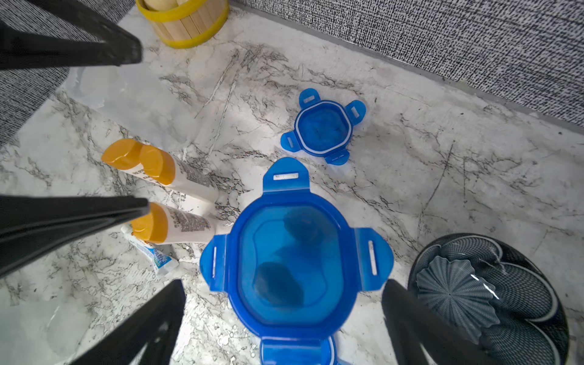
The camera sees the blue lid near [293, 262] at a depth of 13.3 centimetres.
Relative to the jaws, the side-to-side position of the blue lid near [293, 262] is 0.5 centimetres to the right.
